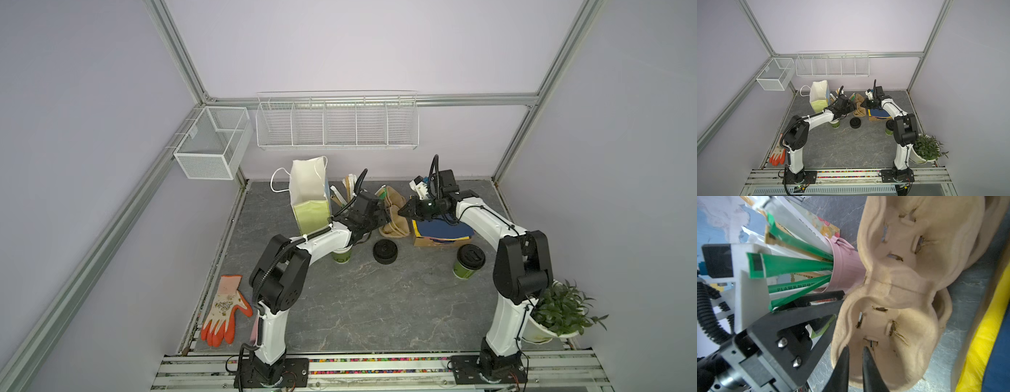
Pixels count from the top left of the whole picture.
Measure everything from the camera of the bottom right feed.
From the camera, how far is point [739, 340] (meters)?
I'd estimate 0.090 metres.

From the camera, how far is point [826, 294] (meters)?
I'd estimate 0.163 metres.

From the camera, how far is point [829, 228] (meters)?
I'd estimate 0.308 metres.

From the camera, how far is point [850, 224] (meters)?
I'd estimate 0.307 metres.

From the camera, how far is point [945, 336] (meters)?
I'd estimate 0.162 metres.

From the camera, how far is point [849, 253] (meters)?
I'd estimate 0.186 metres.

